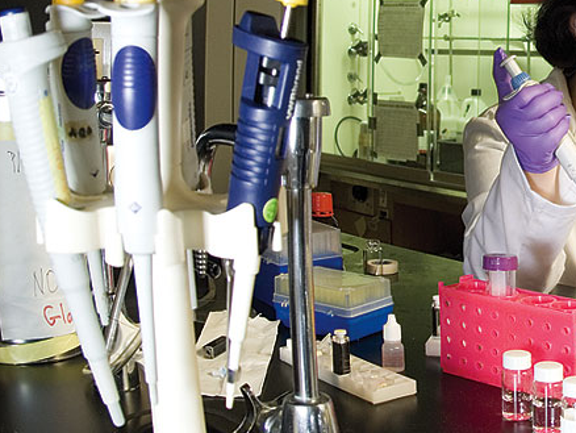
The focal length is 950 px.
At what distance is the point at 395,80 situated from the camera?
446 cm

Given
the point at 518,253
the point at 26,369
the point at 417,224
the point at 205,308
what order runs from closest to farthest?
the point at 26,369 < the point at 205,308 < the point at 518,253 < the point at 417,224

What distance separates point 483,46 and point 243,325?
3.52 metres

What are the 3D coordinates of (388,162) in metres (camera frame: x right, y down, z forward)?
(0.47, -0.25, 4.41)

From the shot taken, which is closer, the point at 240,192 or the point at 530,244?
the point at 240,192

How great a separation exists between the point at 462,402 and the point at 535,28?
1.43 m

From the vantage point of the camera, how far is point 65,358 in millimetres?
1346

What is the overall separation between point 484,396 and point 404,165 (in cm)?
321

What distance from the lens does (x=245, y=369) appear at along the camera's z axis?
1.26 metres

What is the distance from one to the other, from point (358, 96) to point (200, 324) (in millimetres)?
3297

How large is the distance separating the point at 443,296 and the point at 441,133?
3027mm

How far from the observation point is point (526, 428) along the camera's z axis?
3.47 feet

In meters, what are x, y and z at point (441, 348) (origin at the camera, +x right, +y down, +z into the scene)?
(0.20, 0.18, 1.26)

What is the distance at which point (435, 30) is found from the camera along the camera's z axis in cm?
419

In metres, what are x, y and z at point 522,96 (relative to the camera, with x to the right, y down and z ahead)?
(0.38, -0.20, 1.53)

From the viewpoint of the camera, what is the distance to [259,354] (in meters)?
1.33

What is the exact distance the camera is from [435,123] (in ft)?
13.7

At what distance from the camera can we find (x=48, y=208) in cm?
69

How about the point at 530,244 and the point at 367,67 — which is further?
the point at 367,67

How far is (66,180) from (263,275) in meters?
0.95

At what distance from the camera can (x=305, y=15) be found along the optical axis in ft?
15.2

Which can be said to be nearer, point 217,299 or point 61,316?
point 61,316

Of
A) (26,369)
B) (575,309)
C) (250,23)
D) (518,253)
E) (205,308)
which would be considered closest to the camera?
(250,23)
